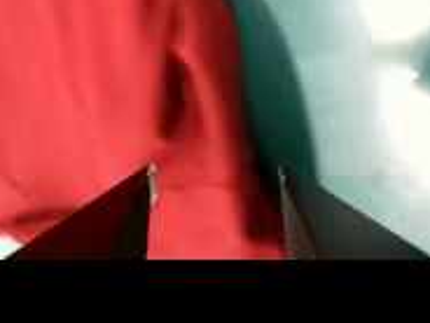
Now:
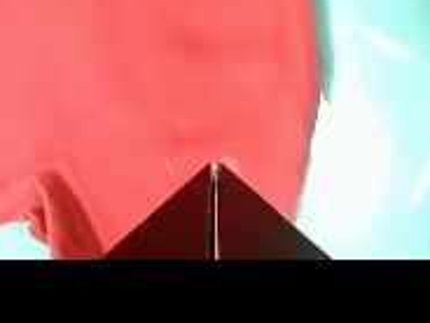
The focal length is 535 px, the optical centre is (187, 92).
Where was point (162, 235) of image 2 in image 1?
on the gripper
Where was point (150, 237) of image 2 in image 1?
on the gripper
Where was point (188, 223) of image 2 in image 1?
on the gripper
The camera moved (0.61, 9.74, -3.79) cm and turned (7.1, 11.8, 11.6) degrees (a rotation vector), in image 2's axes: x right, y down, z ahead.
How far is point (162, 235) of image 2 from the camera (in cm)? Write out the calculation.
In image 1: it moves with the camera, so can't triangulate
Depth: about 13.7 cm
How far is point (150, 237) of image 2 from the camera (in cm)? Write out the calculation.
In image 1: it moves with the camera, so can't triangulate
Depth: about 13.6 cm
